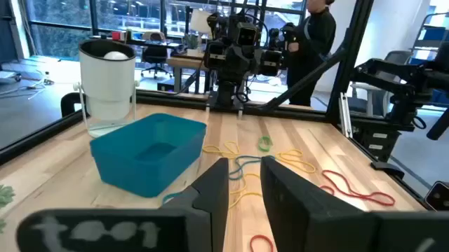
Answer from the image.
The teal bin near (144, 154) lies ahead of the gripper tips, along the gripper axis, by 31.5 centimetres.
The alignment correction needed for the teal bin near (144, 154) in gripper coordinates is 17.7 centimetres left and 15.0 centimetres down.
